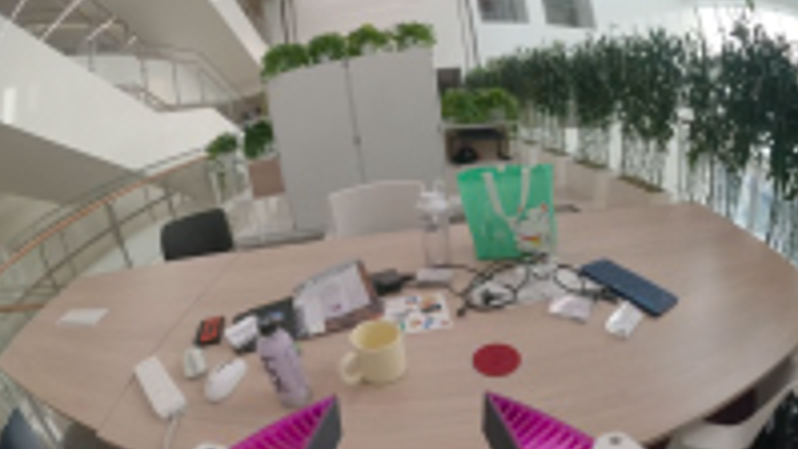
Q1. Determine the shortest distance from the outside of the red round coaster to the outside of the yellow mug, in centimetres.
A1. 12.7 cm

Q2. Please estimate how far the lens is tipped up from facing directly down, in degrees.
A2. 71°

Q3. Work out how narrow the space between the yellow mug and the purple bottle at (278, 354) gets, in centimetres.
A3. 6.2 cm

